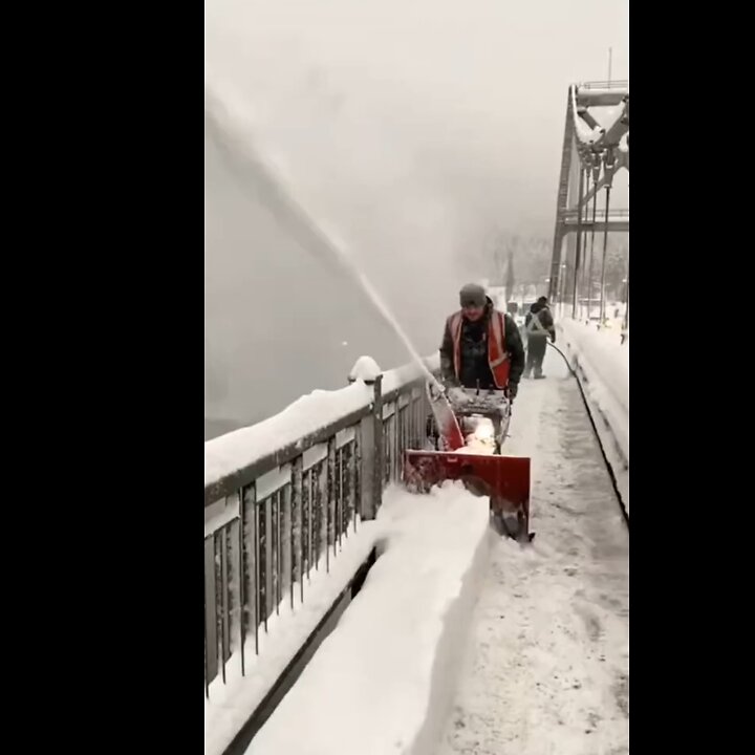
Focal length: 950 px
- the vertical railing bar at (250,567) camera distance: 3.87 meters
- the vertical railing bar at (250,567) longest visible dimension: 0.77 meters
